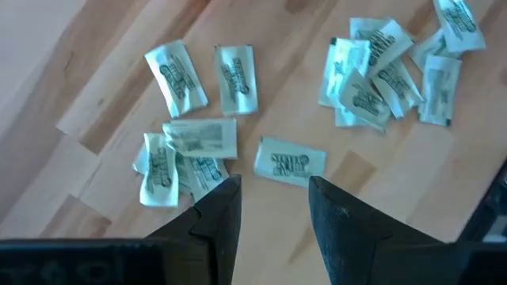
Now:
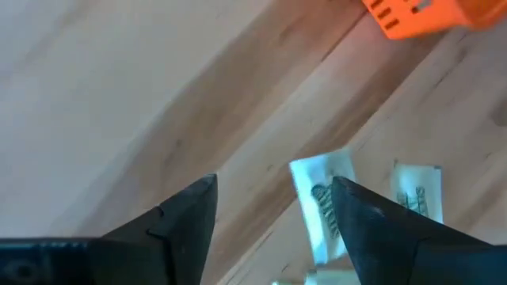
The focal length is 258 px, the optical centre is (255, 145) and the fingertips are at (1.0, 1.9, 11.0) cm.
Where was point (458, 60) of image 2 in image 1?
out of view
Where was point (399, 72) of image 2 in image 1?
out of view
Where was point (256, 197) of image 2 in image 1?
[126, 81]
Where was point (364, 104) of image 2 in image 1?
[192, 10]
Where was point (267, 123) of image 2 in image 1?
[126, 34]
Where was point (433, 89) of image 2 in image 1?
out of view
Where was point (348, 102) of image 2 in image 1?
[179, 13]
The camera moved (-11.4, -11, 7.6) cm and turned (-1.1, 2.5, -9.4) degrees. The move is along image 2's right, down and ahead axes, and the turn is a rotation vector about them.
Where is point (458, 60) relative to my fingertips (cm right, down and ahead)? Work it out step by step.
Same point in image 1: out of view, so can't triangulate
Depth by eye ≈ 15.9 cm
Right of the camera ≈ 12.7 cm
Down from the camera ≈ -5.3 cm
Offset = (right, down, depth) - fingertips = (12.7, -5.3, 15.9) - (1.0, 1.9, 11.0) = (11.7, -7.2, 4.9) cm
If I closed now, would that point be between the fingertips? no
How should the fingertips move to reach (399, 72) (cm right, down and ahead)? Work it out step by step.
Same point in image 1: out of view, so can't triangulate
Depth by eye ≈ 15.4 cm
Right of the camera = (x - centre x) × depth / focal length = (399 - 255) × 15.4 / 258 = 8.6 cm
Down from the camera = (y - centre y) × depth / focal length = (72 - 145) × 15.4 / 258 = -4.4 cm
Offset = (right, down, depth) - fingertips = (8.6, -4.4, 15.4) - (1.0, 1.9, 11.0) = (7.6, -6.3, 4.4) cm
If I closed now, would that point be between the fingertips? no
